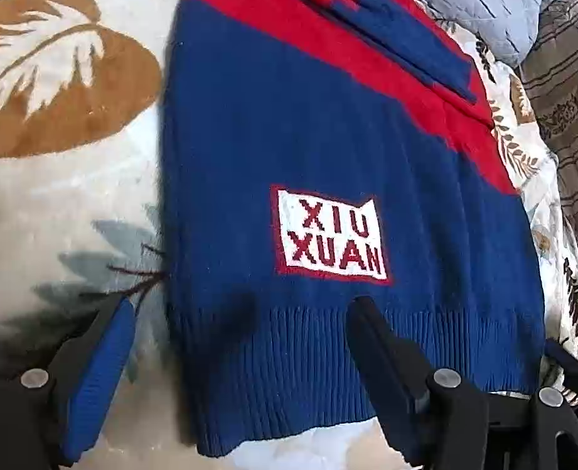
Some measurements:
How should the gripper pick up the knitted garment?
Pinch a fold gently, without snagging the knit.
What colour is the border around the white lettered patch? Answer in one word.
Red
Give the 3D distance separating the sweater near (339,172) and the point at (519,197). A rough figure will do. Tell me briefly.
The distance is about 299 millimeters.
what is distance of the point at (543,368) to the camera
A rough figure will do. Tell me briefly.
316 millimeters from the camera.
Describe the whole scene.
A knitted garment in blue and red, with a white patch that reads "XIU XUAN", is spread out on fabric printed with leaves. Dark gripper fingers reach in from the bottom of the view. More patterned fabric can be seen at the upper right.
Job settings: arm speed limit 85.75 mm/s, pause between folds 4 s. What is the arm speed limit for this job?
85.75 mm/s
